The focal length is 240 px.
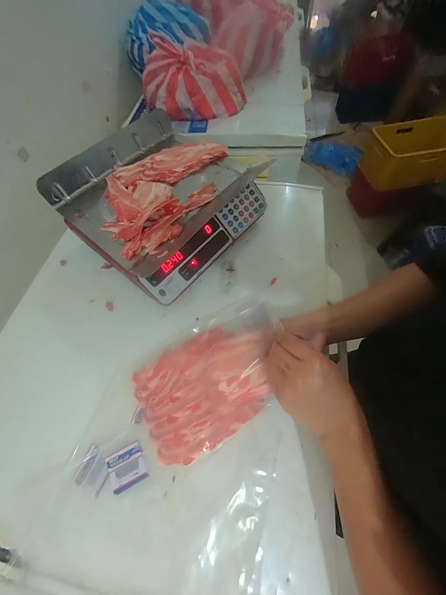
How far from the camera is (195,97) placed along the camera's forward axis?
76.6cm

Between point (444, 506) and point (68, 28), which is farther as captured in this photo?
point (68, 28)

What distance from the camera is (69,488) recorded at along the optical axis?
349 millimetres

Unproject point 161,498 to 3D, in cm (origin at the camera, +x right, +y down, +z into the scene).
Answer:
(-8.7, 28.6, 34.0)

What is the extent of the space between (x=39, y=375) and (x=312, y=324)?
0.50 meters

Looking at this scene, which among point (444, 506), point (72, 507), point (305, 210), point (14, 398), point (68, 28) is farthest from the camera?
point (68, 28)

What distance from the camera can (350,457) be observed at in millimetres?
268

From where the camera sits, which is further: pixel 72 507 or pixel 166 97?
pixel 166 97

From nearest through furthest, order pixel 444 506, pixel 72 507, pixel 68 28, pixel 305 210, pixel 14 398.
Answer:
pixel 444 506, pixel 72 507, pixel 14 398, pixel 305 210, pixel 68 28

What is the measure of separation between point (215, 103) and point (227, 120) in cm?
6.1

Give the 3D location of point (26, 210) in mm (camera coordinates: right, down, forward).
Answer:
(-521, -230, 631)

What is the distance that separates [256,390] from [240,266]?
0.895ft

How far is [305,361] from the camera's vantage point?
0.28m

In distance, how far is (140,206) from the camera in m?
0.48

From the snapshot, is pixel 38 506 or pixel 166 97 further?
pixel 166 97

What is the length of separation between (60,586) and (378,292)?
0.61 metres

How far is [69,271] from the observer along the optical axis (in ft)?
1.82

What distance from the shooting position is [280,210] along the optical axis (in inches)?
24.05

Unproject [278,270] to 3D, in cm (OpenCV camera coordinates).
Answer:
(12.3, -6.0, 52.4)

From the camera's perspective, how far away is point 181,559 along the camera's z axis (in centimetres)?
30.9

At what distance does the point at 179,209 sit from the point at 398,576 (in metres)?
0.54

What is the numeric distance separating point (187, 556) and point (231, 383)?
0.728 ft

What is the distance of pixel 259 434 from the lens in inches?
14.35
